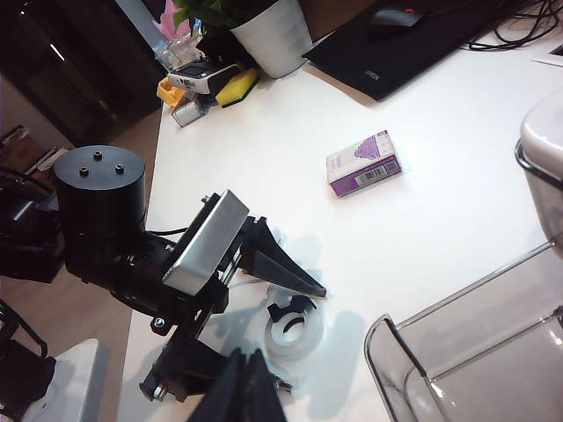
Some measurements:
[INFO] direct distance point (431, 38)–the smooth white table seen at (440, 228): 335 mm
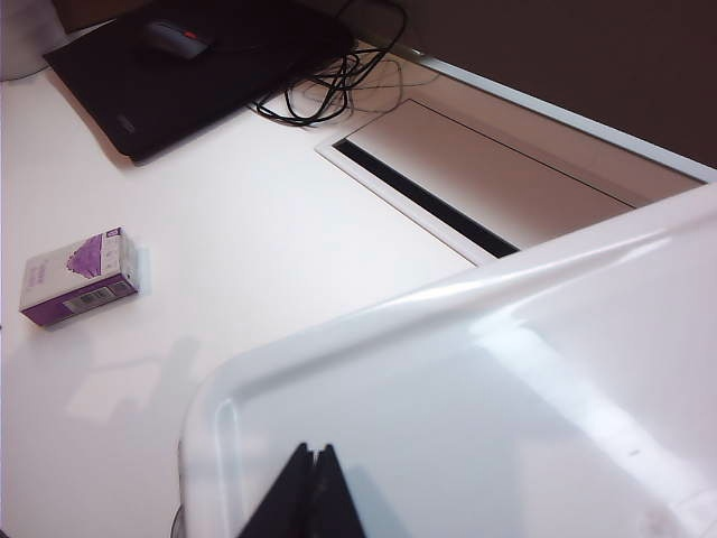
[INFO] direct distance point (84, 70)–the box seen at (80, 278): 365 mm
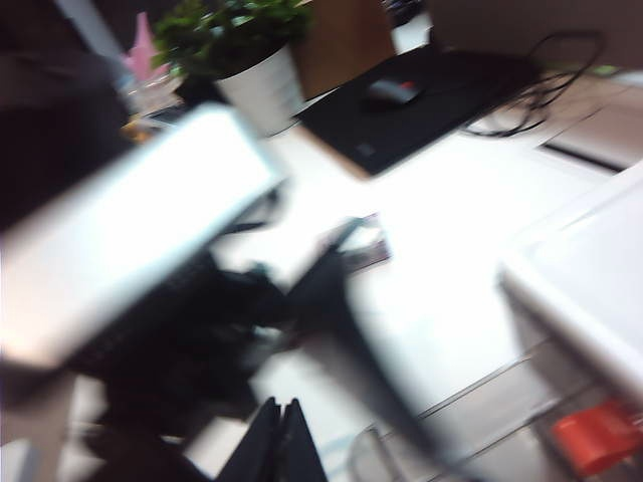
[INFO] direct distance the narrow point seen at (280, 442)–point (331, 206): 501 mm
